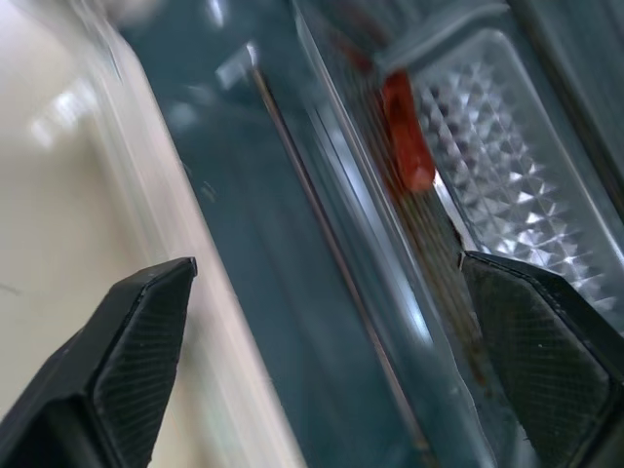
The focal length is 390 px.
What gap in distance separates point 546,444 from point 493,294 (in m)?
0.029

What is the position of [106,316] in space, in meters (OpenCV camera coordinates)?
(-0.036, 0.015, 0.068)

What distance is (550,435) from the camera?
67 millimetres

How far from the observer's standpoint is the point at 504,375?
0.081m

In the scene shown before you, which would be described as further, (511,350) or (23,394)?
(511,350)

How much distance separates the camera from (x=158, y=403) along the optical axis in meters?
0.077

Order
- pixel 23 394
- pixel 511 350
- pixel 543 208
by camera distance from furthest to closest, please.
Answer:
1. pixel 543 208
2. pixel 511 350
3. pixel 23 394

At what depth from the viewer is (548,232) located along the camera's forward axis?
1.032 feet

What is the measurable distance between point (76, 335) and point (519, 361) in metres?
0.083

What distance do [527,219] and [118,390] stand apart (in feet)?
1.109

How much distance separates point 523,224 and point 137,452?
33.3 centimetres

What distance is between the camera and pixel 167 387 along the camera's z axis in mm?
83

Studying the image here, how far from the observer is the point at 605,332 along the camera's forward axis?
0.062m

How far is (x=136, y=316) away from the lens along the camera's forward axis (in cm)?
6.9

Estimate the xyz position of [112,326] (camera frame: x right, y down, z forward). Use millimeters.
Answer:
(-33, 16, 66)

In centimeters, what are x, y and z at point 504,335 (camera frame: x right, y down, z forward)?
(4.2, 2.2, 8.2)

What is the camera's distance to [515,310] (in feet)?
0.255

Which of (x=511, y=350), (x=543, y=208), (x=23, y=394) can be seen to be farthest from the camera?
(x=543, y=208)

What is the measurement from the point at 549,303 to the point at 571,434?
0.071 feet

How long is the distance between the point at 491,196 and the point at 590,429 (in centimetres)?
29.7

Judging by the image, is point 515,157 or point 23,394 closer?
point 23,394

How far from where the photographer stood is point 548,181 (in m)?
0.312
